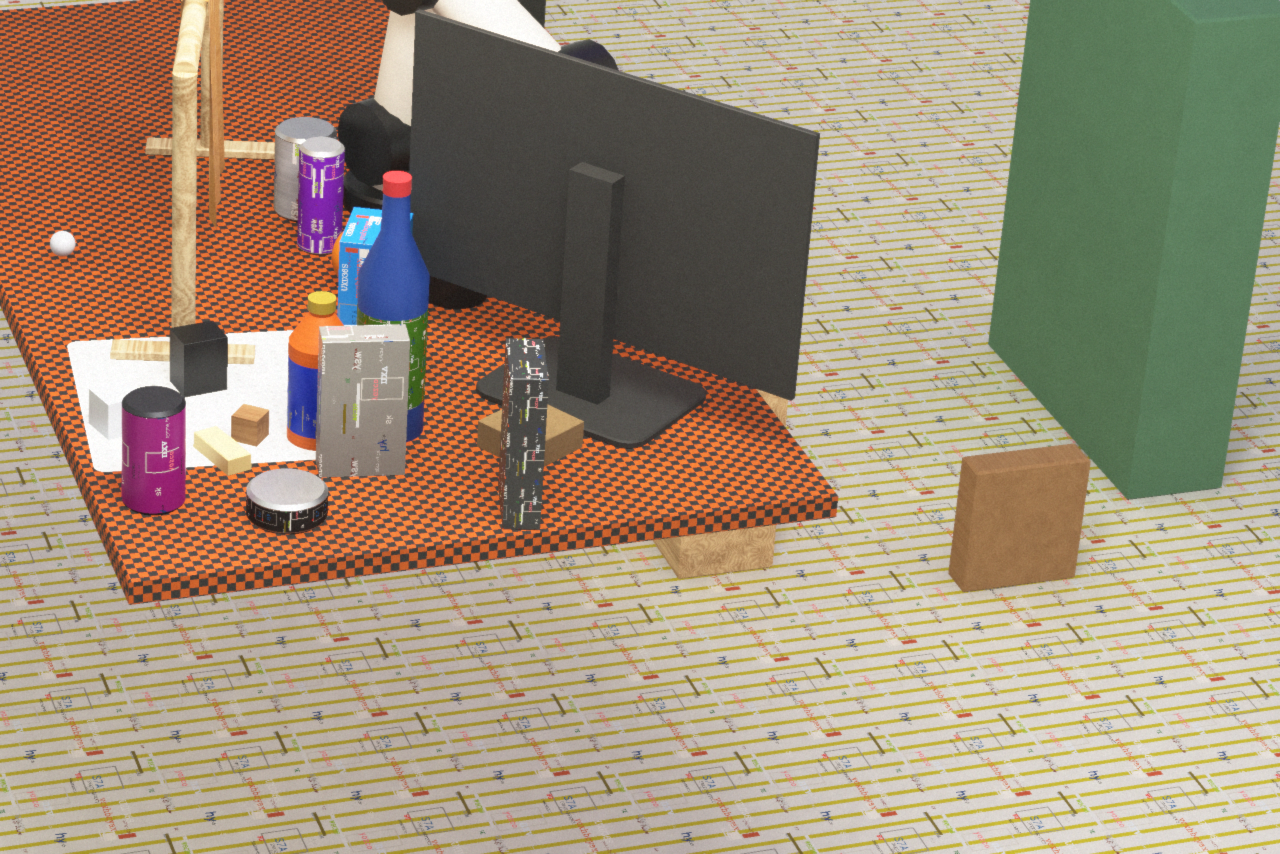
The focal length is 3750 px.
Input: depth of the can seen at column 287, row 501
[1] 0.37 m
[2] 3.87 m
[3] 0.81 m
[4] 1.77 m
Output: [2]
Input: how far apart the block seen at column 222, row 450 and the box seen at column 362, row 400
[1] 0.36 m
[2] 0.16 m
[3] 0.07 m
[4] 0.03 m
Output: [2]
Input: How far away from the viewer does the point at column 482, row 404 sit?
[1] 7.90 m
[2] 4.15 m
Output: [2]
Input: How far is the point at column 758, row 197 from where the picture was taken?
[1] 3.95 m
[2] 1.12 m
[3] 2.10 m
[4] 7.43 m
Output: [1]
